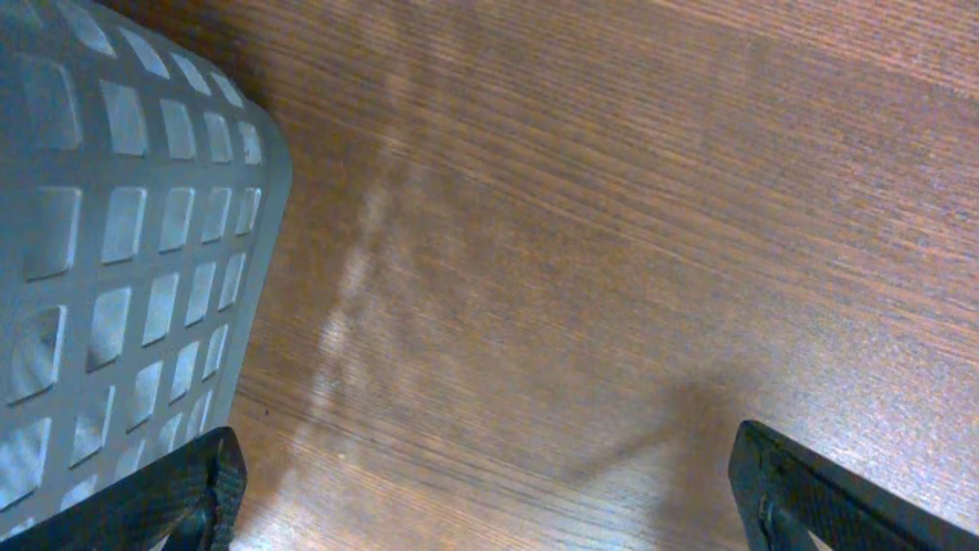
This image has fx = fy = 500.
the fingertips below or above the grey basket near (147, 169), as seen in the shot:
below
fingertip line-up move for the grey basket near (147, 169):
10.7 cm left, then 3.5 cm up
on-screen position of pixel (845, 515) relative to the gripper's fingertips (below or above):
below
